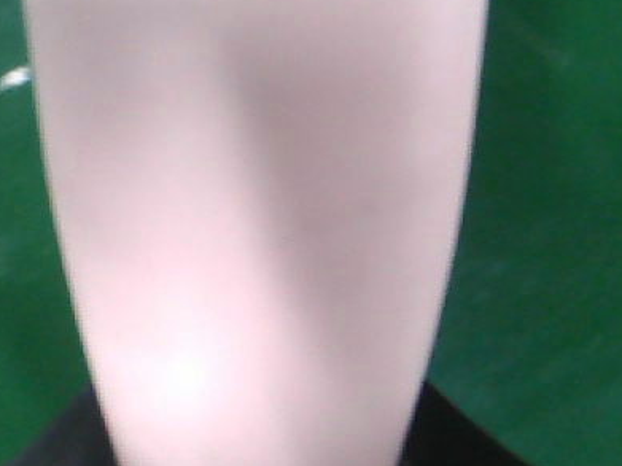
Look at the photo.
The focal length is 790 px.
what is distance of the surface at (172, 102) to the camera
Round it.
0.07 m.
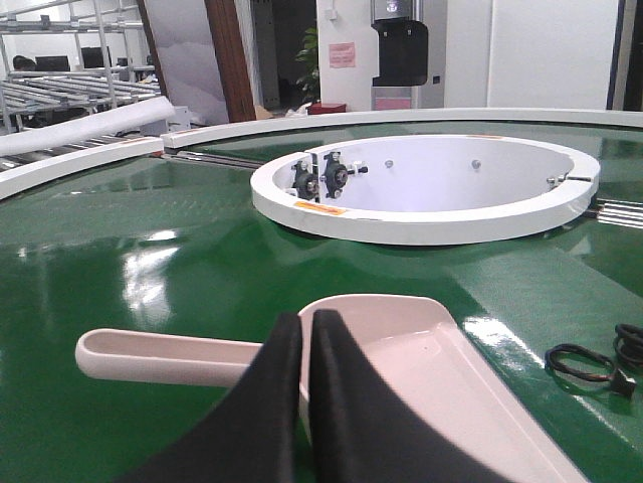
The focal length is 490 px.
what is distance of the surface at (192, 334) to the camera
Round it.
0.47 m.
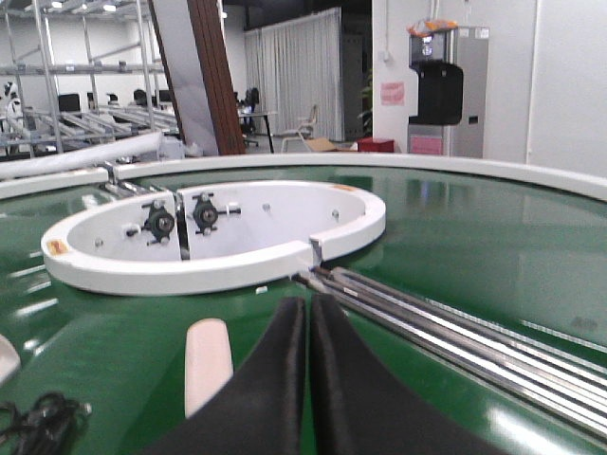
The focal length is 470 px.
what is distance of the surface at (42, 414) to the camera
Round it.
0.39 m.
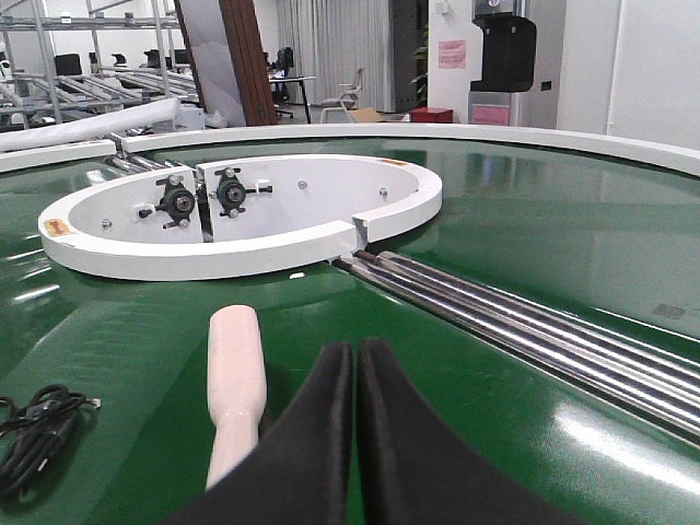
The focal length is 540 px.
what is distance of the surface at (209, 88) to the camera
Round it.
2.29 m.
